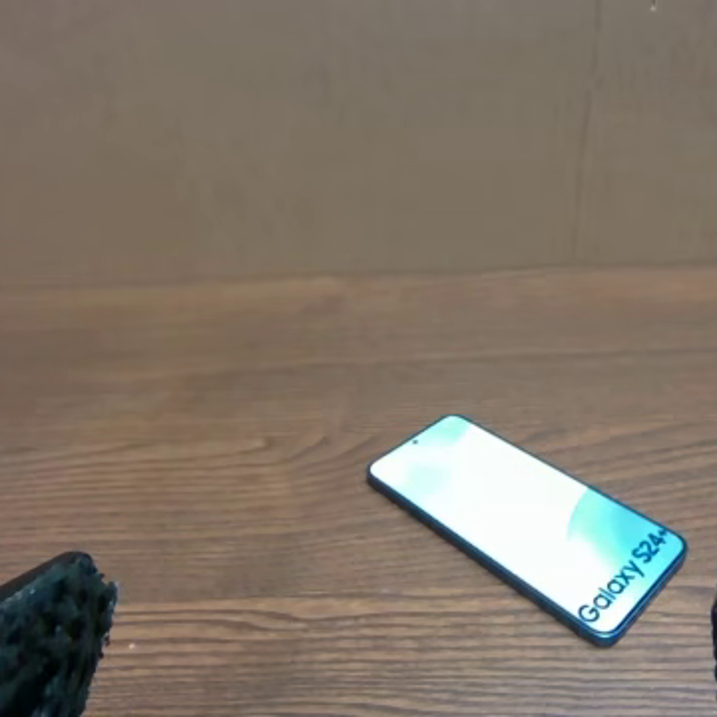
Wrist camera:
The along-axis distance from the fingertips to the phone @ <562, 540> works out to 17 cm.
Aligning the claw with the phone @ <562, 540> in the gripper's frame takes 7 cm right and 14 cm down.
